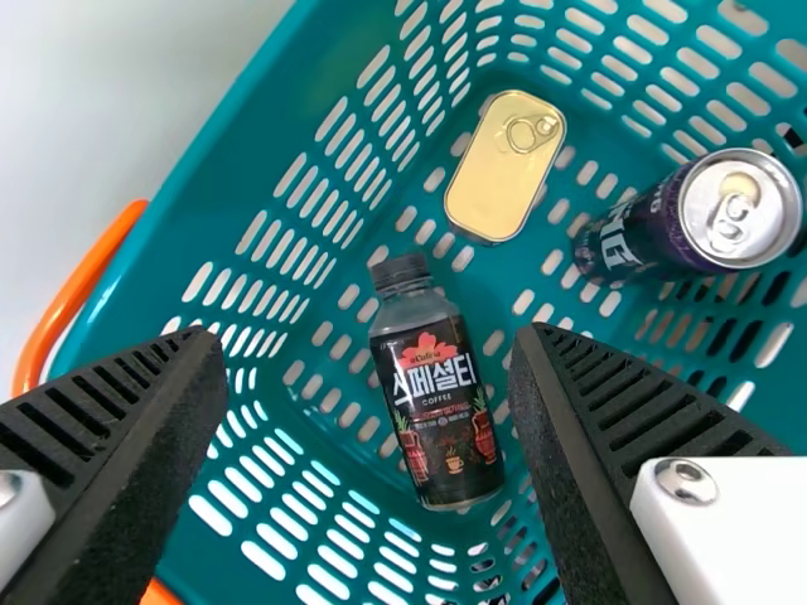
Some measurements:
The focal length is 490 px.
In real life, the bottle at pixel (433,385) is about 16 centimeters long.
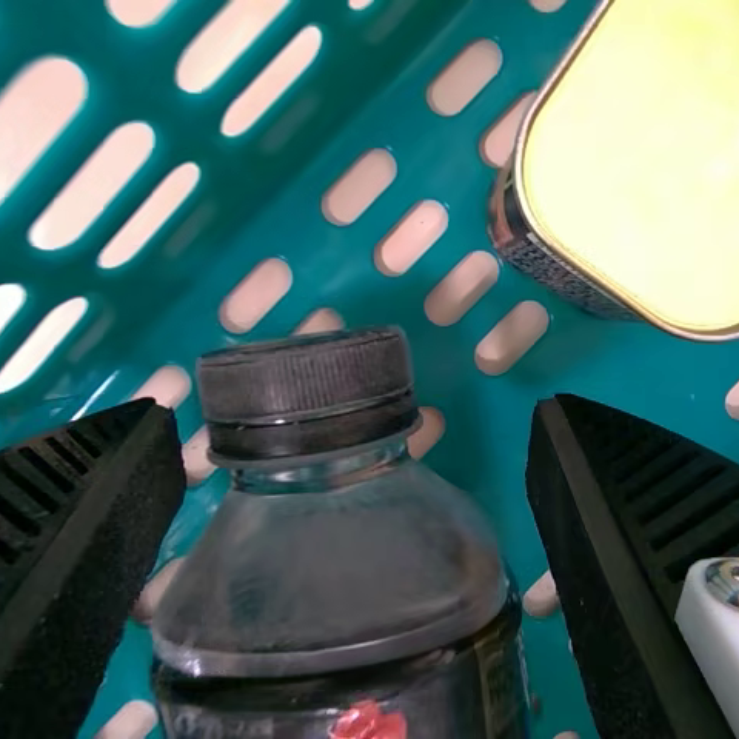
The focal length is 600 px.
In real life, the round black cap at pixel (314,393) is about 4 centimeters long.
